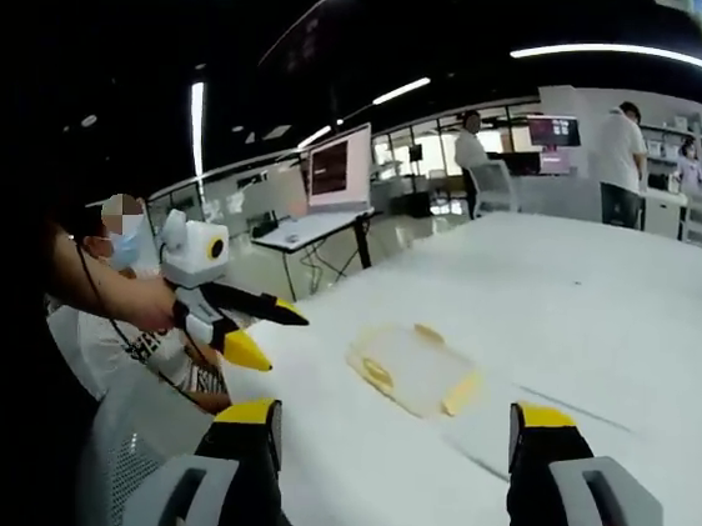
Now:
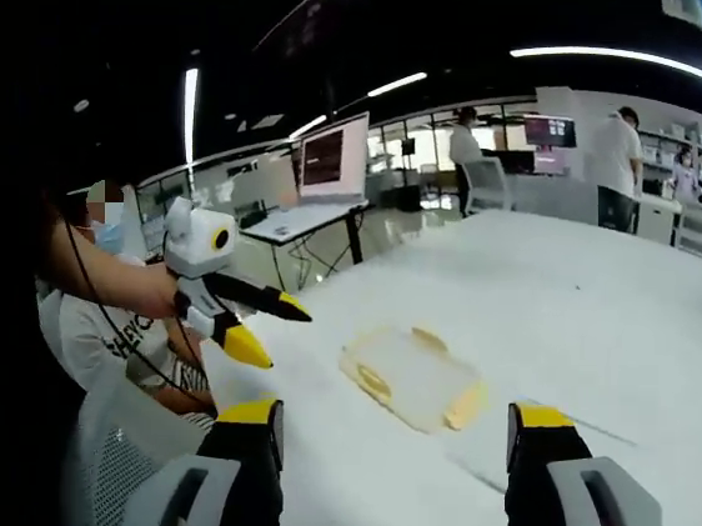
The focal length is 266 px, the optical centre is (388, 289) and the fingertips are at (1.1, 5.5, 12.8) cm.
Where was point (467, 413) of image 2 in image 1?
[462, 399]
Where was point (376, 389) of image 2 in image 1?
[380, 379]
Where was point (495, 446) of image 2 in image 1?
[495, 438]
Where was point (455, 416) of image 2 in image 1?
[451, 402]
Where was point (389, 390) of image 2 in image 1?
[391, 381]
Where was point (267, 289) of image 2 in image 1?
[264, 296]
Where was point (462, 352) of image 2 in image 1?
[459, 344]
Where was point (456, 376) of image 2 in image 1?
[453, 366]
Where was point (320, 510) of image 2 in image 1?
[322, 506]
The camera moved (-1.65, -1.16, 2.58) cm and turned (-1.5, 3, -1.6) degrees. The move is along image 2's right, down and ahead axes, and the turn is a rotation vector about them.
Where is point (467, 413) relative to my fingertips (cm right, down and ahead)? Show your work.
Match in image 1: (462, 399)
Lens distortion: large, but it has little effect on this depth
Corrected for the turn = (462, 399) rotated by (1.5, -3, 1.6) degrees = (444, 391)
Shift in x = 444 − 467 = -23 px
Pixels from centre = 444 − 388 = 56 px
Depth = (focal length × move right − pixels from centre × move ahead) / shift = (266 × (-1.65) − 56 × 2.58) / (-23) = (-438.9 − 144.48) / (-23) = -583.38 / (-23) = 25.4 cm
Right of the camera ≈ 8.5 cm
Down from the camera ≈ 13.4 cm
From the fingertips = (right, down, depth) − fingertips = (8.5, 13.4, 25.4) − (1.1, 5.5, 12.8) = (7.4, 7.9, 12.6) cm
Would closing now pinch that exact spot? no
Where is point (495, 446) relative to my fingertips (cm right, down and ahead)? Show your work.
Match in image 1: (495, 438)
Lens distortion: too large to triangulate
Depth by eye ≈ 20.9 cm
Right of the camera ≈ 10.3 cm
Down from the camera ≈ 15.2 cm
From the fingertips = (right, down, depth) − fingertips = (10.3, 15.2, 20.9) − (1.1, 5.5, 12.8) = (9.2, 9.7, 8.1) cm
Would closing now pinch that exact spot? no
